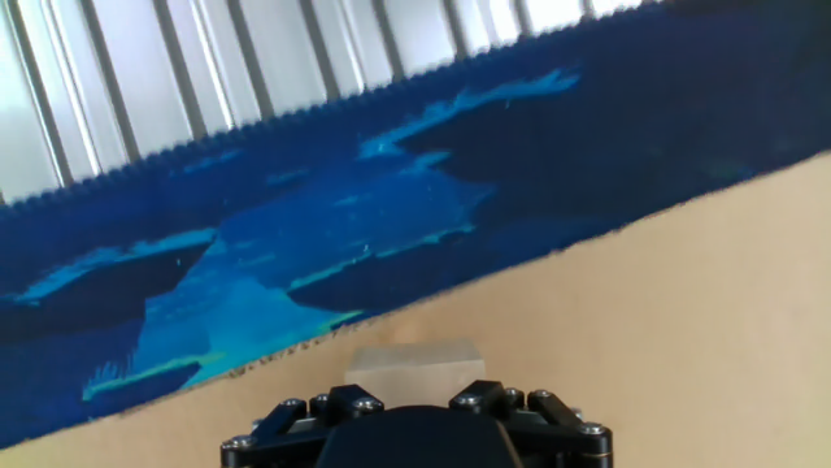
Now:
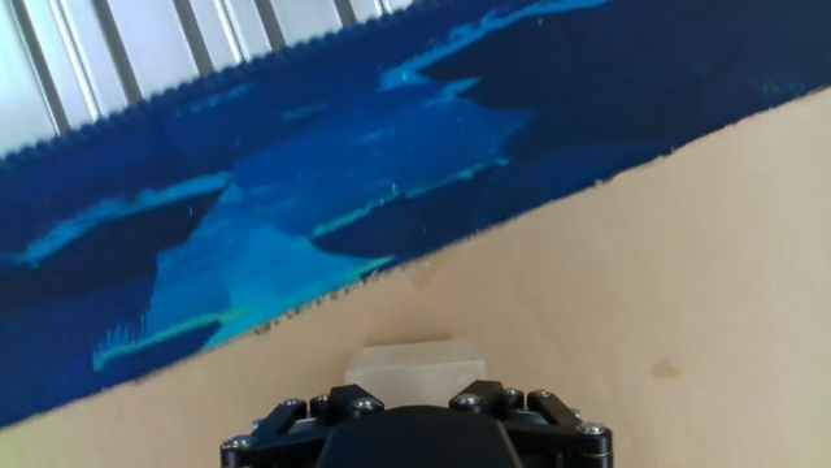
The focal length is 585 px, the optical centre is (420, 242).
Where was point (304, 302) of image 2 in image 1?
[277, 350]
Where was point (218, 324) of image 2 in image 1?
[198, 365]
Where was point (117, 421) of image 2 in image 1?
[102, 451]
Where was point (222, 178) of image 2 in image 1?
[209, 233]
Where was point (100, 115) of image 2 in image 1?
[101, 170]
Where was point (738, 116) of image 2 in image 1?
[687, 196]
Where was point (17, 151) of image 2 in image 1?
[23, 200]
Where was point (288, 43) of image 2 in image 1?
[277, 113]
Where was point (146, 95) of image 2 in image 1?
[143, 155]
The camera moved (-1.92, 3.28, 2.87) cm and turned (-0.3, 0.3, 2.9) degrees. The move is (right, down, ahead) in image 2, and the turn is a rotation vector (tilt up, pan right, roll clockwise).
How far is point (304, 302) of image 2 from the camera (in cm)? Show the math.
Match in image 1: (277, 350)
Lens distortion: small
Without the rotation = (277, 350) rotated by (0.3, -0.3, -2.9) degrees = (279, 354)
Parallax in y = 354 - 302 = 52 px
Pixels from centre = 354 - 242 = 112 px
Depth = (focal length * move down - pixels from centre * move ahead) / parallax = (585 * 3.28 - 112 * 2.87) / 52 = (1918.8 - 321.44) / 52 = 1597.36 / 52 = 30.7 cm
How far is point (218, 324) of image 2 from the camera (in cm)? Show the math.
Match in image 1: (198, 365)
Lens distortion: small
Without the rotation = (198, 365) rotated by (0.3, -0.3, -2.9) degrees = (201, 373)
Parallax in y = 373 - 324 = 49 px
Pixels from centre = 373 - 242 = 131 px
Depth = (focal length * move down - pixels from centre * move ahead) / parallax = (585 * 3.28 - 131 * 2.87) / 49 = (1918.8 - 375.97) / 49 = 1542.83 / 49 = 31.5 cm
